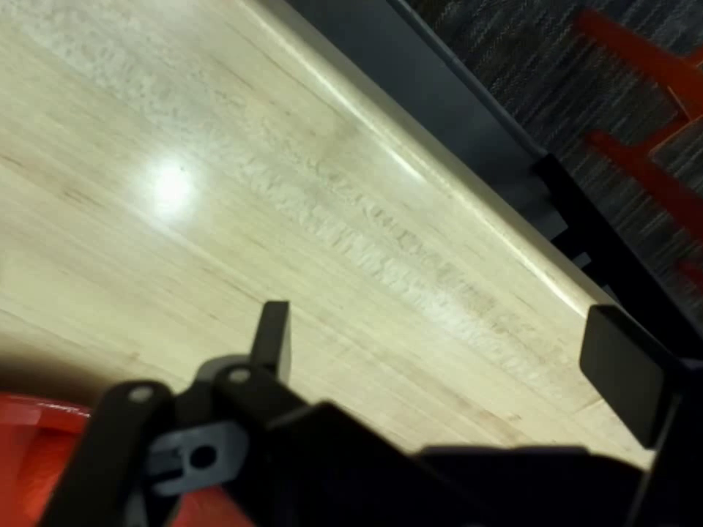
> Range to pixel column 228, row 337? (Unit: millimetres) Leave out the unit.
246
> Give me the depth of pixel column 534, row 363. (Unit: millimetres) Leave out the unit.
267
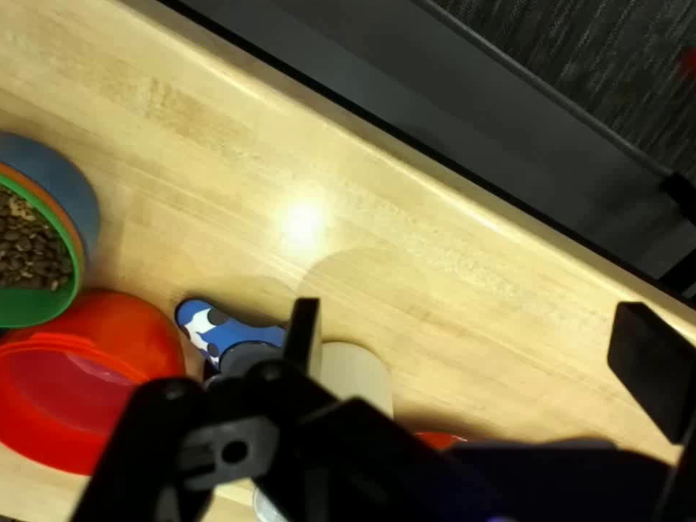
> Range to pixel column 135, row 341? (Unit: millimetres) Leave out the unit.
380
> Give me the depth of pixel column 6, row 325. (Unit: millimetres) Leave out the unit.
357
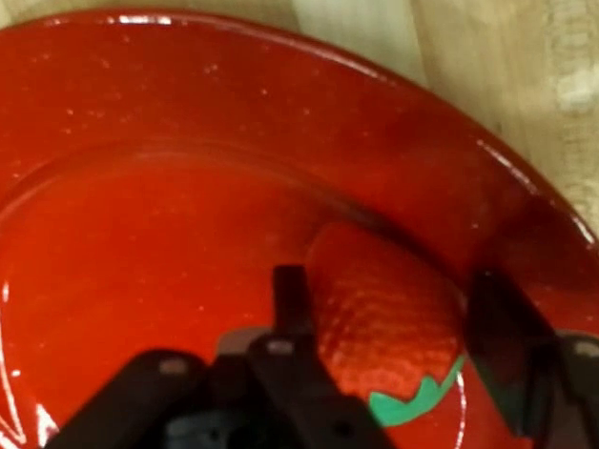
> Range to pixel column 443, row 106? (Unit: millimetres) Leave out the unit.
149
> Give me the depth of pixel column 92, row 81. (Unit: millimetres) Leave out the unit.
171
